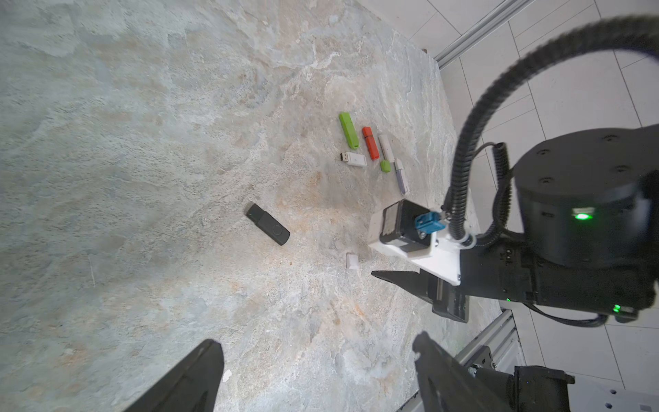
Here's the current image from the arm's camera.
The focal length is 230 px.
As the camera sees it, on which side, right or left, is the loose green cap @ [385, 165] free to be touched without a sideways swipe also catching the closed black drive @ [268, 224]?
right
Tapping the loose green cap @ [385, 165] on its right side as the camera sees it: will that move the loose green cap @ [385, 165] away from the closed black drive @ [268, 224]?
no
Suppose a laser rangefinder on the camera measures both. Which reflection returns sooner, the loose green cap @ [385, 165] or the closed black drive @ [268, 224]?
the closed black drive
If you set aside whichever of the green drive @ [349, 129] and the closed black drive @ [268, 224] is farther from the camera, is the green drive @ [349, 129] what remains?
no
